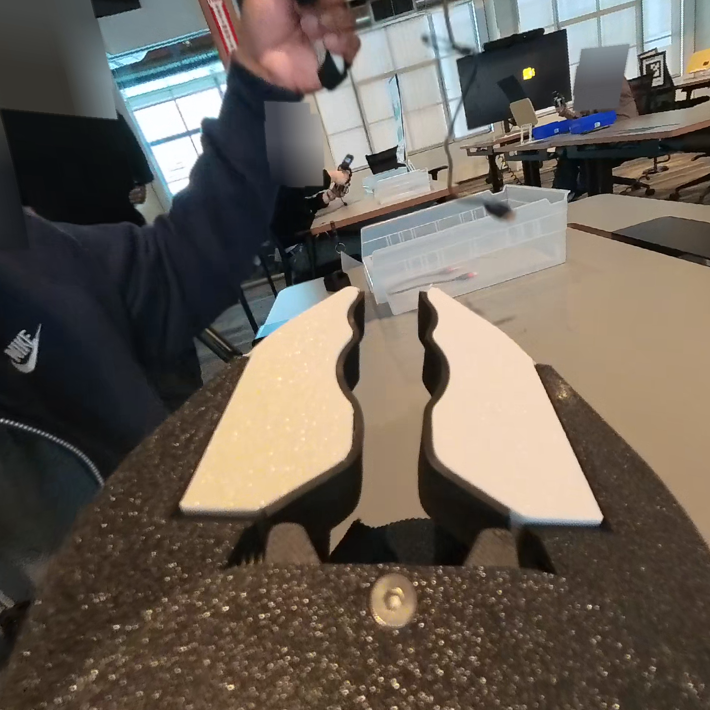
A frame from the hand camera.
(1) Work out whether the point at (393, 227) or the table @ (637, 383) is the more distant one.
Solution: point at (393, 227)
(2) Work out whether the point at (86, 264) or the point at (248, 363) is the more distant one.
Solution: point at (86, 264)
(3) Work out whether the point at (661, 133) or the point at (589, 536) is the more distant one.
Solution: point at (661, 133)
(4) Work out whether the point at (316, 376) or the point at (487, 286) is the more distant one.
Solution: point at (487, 286)
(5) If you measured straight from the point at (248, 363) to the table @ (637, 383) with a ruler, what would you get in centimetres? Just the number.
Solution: 32.3
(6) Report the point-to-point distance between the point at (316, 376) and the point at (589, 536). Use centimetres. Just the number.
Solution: 5.8
